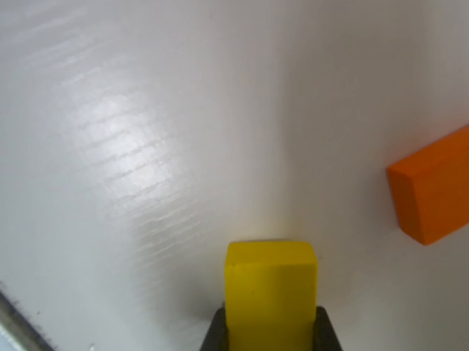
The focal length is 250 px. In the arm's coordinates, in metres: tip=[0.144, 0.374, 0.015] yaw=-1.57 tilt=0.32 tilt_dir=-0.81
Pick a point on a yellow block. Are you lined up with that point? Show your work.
Yellow block: pixel (270, 293)
Going straight down, the gripper lands at: (264, 329)
Offset right in the picture ≈ -0.001 m
Offset up in the picture ≈ 0.023 m
Picture right, in the arm's axes = (cos(yaw), sin(yaw)) = (cos(-1.57), sin(-1.57)) = (0.001, -1.000)
Picture up, in the arm's axes = (-sin(yaw), cos(yaw)) = (1.000, 0.001)
Move = offset right × picture right + offset up × picture up = -0.001 × (0.001, -1.000) + 0.023 × (1.000, 0.001) = (0.023, 0.001) m
New position = tip + move = (0.144, 0.374) + (0.023, 0.001) = (0.167, 0.375) m
Length of the move = √(0.023² + 0.001²) = 0.023 m
Lined up (within 0.02 m)? 0.023 ≥ 0.02, so no
